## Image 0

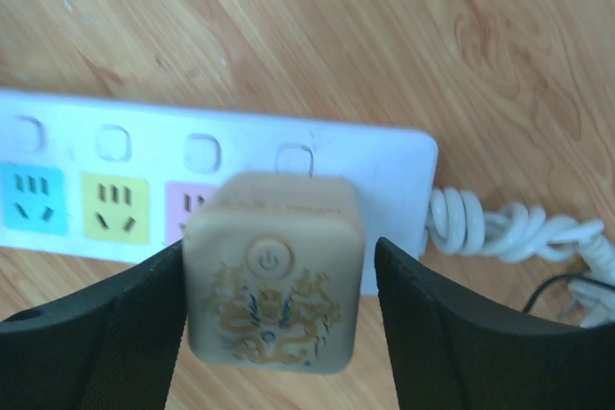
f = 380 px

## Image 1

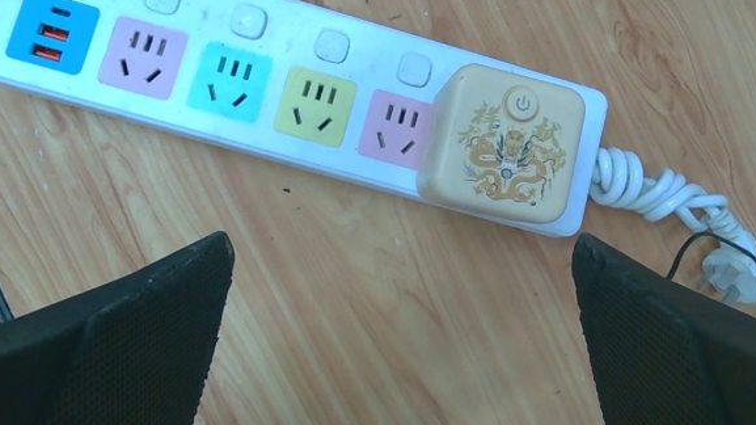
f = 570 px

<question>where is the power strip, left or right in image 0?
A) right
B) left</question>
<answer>B) left</answer>
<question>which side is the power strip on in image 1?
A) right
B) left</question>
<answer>B) left</answer>
